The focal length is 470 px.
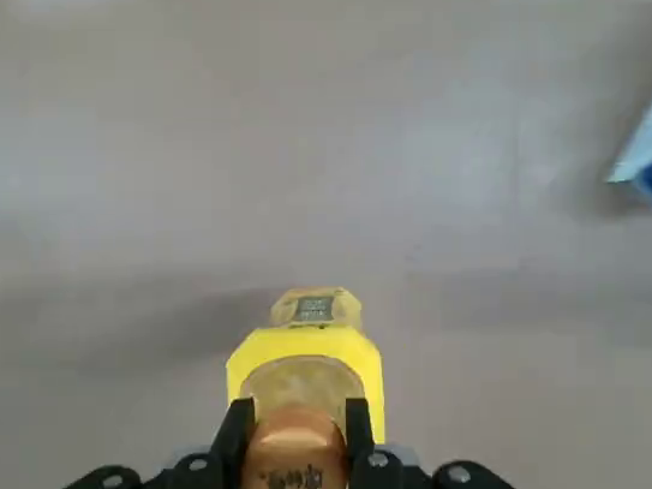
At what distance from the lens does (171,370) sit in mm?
515

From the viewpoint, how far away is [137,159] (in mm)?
500

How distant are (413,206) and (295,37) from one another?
0.220m

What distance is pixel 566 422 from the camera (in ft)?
1.740

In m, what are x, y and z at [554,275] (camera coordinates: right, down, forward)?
(0.257, 0.035, 0.520)

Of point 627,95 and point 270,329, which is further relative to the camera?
point 627,95

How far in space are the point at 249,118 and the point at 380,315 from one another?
0.258m

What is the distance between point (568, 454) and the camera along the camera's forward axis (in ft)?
1.747

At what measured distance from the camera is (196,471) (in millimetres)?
104

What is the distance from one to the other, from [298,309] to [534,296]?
0.385 metres

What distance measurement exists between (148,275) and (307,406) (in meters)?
0.419

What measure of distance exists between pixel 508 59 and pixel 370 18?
15.6 cm

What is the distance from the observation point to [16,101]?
0.494m

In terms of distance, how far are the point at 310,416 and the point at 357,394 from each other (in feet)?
0.100

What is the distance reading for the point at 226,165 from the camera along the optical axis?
50.3 centimetres

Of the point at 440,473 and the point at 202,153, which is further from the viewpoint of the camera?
the point at 202,153

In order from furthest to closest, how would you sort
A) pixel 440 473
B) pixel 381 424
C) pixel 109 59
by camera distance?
pixel 109 59
pixel 381 424
pixel 440 473

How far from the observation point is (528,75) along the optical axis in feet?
1.660

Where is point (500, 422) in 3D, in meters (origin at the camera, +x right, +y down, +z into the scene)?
(0.201, 0.205, 0.528)

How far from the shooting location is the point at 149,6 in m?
0.493

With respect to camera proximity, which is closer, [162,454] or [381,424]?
[381,424]

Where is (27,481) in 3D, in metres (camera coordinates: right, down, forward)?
(-0.338, 0.268, 0.518)

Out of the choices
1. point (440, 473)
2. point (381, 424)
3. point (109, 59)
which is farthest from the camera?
point (109, 59)
